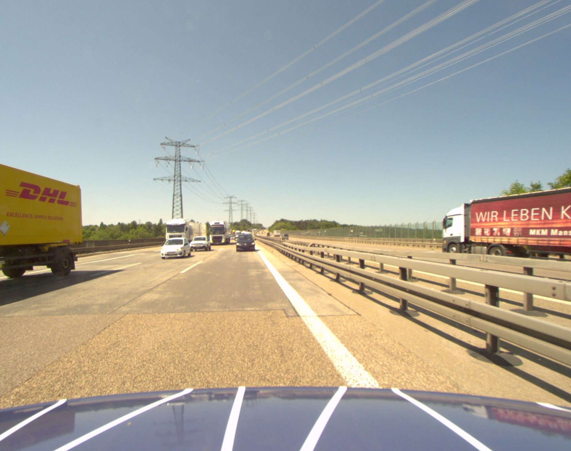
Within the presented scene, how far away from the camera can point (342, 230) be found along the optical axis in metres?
80.1

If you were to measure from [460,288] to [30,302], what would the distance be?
959cm

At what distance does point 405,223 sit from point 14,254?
163 feet

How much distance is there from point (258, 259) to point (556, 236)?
596 inches

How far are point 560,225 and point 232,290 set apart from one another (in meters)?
17.1

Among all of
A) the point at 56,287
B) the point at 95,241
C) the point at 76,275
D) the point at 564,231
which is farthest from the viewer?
the point at 95,241

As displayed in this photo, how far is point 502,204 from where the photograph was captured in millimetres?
20226

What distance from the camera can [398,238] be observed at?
51501mm

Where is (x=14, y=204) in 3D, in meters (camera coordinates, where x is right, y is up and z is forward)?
(-9.05, 0.70, 8.72)

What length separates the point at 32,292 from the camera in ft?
27.4

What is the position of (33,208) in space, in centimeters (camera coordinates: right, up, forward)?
(-914, 62, 958)

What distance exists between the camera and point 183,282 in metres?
10.1

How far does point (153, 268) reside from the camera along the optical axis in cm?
1463

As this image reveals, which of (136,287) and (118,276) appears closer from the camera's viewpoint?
(136,287)

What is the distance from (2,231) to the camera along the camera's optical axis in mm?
8142

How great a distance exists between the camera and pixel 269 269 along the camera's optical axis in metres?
13.8

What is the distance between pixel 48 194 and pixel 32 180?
0.95m

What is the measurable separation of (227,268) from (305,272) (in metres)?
4.17

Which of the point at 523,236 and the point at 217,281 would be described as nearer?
the point at 217,281

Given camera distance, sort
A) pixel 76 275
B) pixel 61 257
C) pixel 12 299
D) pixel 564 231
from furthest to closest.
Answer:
1. pixel 564 231
2. pixel 76 275
3. pixel 61 257
4. pixel 12 299

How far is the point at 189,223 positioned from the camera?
1447 inches

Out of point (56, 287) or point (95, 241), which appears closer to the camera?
point (56, 287)

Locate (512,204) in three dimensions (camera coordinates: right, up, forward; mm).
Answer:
(12834, 1121, 19646)
